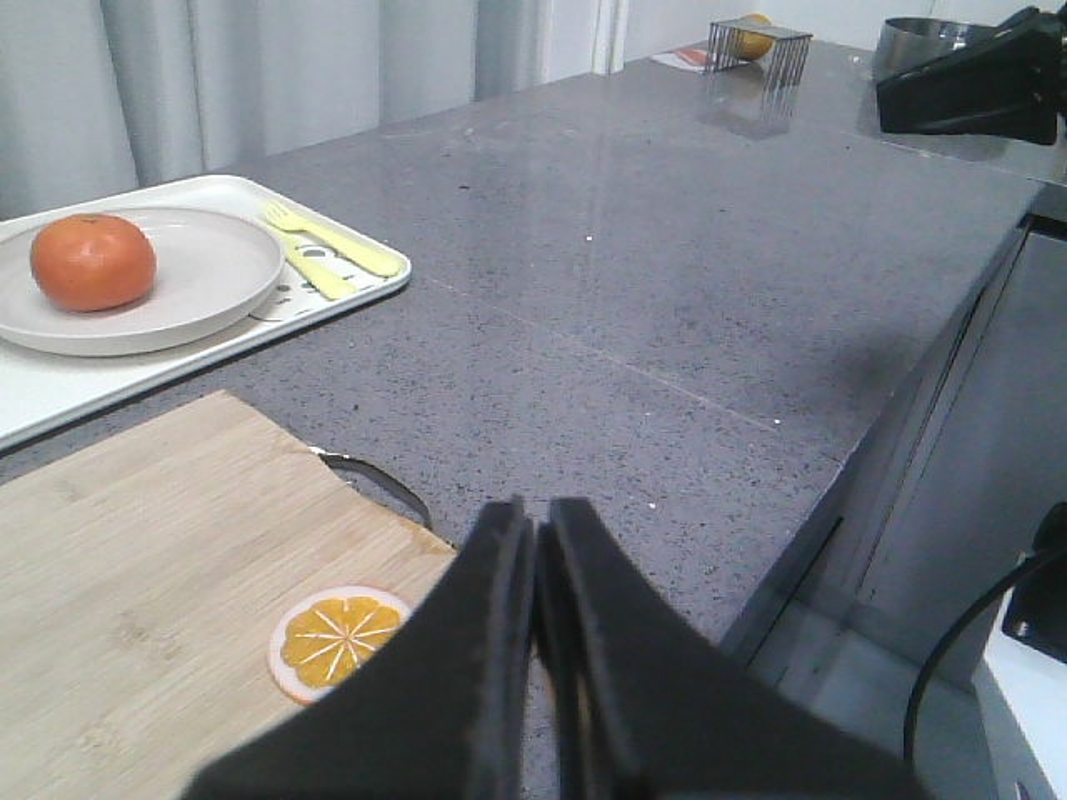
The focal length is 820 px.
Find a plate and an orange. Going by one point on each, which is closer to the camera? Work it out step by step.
Plate: pixel (220, 262), depth ≈ 62.1 cm
Orange: pixel (90, 259), depth ≈ 51.3 cm
Compare the depths: 51.3 < 62.1
Closer to the camera: orange
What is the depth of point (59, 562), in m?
0.352
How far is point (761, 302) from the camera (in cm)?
63.7
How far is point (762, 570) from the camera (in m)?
0.397
